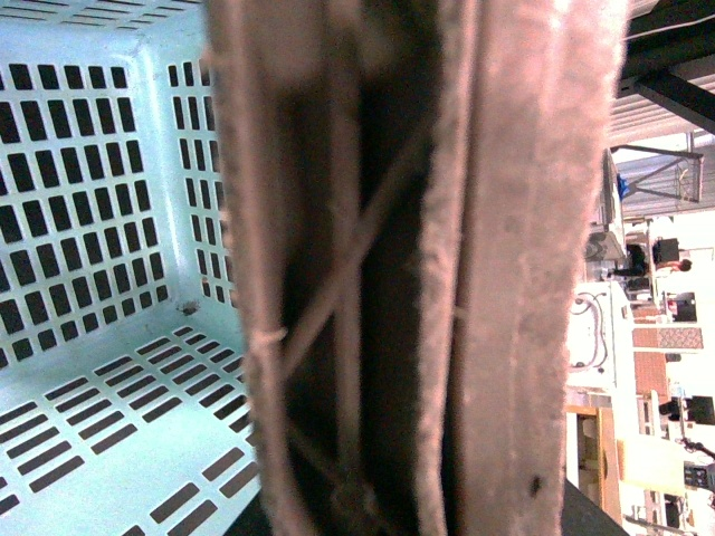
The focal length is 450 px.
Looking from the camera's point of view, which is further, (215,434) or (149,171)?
(149,171)

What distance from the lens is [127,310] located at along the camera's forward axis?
315 millimetres

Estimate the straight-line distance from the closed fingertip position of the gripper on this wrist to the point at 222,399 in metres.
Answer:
0.202

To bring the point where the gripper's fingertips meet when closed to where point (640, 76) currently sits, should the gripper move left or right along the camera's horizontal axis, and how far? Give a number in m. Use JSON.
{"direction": "right", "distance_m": 0.386}

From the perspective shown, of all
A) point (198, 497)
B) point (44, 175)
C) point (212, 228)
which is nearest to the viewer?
point (198, 497)

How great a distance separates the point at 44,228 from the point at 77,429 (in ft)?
0.394

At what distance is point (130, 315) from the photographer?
12.44 inches

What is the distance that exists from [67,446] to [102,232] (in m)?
0.131

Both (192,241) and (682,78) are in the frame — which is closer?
(192,241)

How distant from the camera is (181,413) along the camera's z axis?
262 mm

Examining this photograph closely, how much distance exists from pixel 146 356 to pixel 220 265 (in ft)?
0.267

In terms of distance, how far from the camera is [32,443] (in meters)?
0.247

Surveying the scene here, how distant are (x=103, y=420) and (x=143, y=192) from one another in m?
0.148

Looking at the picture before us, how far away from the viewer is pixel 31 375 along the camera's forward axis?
279 mm

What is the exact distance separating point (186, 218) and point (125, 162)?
0.053 meters

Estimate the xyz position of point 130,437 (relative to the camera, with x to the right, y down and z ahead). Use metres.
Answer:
(-0.128, 0.092, 0.249)

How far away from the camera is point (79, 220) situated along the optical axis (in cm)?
27.8

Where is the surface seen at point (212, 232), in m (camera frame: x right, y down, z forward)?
(-0.100, -0.028, 0.310)

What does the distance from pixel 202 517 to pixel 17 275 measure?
179 mm

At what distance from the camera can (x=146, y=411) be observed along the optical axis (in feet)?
0.868

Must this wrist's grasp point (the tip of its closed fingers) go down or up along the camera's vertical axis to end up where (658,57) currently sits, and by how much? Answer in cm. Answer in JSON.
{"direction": "up", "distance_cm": 31.2}

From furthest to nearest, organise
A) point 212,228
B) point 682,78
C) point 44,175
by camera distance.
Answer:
point 682,78
point 212,228
point 44,175

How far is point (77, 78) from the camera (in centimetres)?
25.7

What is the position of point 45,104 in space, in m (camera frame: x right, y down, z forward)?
(-0.176, -0.096, 0.249)

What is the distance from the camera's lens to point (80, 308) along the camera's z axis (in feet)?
0.952

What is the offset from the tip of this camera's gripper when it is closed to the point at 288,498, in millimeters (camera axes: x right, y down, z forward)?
(-18, 8, -44)
